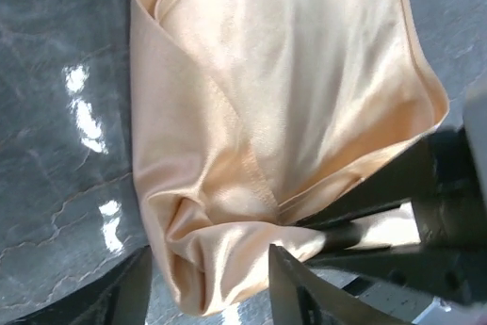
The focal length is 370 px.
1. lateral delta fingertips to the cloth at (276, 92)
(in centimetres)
About 3.6 cm right, I think.
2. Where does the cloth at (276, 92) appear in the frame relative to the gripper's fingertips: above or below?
In the frame, the cloth at (276, 92) is above the gripper's fingertips.
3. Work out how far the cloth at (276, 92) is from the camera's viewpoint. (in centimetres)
It's roughly 20.2 cm from the lens.
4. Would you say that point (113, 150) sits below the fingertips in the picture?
No.
